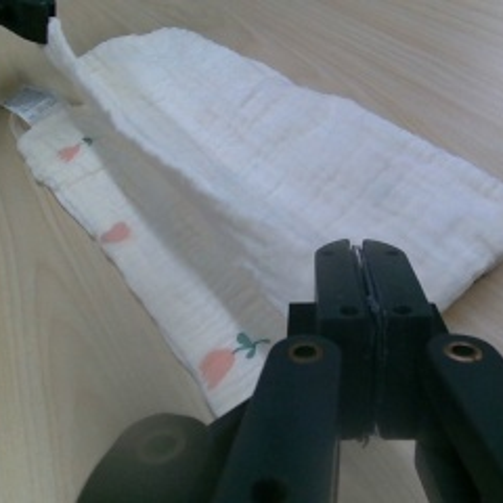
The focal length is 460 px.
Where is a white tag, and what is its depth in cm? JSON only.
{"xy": [34, 103], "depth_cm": 33.7}
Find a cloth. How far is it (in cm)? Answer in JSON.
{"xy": [219, 168], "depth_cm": 22.5}
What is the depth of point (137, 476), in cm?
5.0
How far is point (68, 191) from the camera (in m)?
0.26
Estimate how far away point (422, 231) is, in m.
0.17
